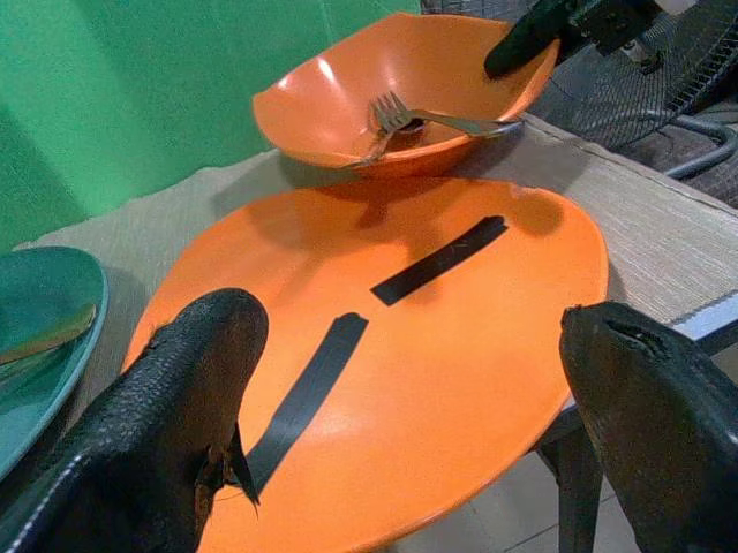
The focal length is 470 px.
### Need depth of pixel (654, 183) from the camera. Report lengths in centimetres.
about 25.3 cm

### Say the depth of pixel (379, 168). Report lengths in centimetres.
about 27.8 cm

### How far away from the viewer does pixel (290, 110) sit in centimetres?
about 34.4 cm

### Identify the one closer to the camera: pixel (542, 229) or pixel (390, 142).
pixel (542, 229)

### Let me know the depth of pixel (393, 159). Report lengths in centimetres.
about 26.8 cm

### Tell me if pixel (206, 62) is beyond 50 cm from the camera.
no

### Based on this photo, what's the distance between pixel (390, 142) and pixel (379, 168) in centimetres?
about 7.6 cm

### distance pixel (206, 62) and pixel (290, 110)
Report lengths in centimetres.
about 9.2 cm

